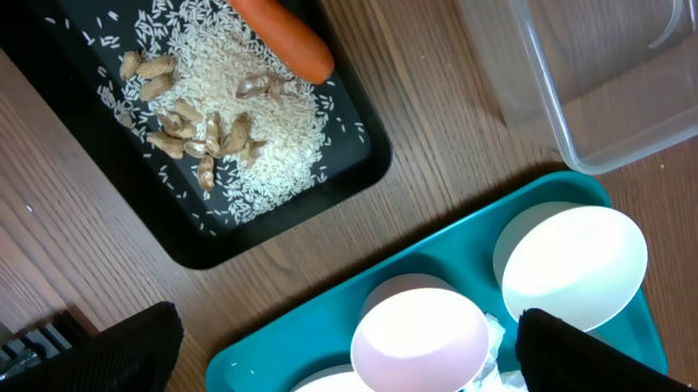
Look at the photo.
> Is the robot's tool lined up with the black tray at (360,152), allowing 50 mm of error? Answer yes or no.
Yes
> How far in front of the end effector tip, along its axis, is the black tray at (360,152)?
Approximately 0.206 m
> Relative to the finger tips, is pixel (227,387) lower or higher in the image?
Lower
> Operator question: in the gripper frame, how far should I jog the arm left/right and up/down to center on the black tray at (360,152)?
Right 0.009 m, down 0.023 m
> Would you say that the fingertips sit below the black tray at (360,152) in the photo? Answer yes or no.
Yes
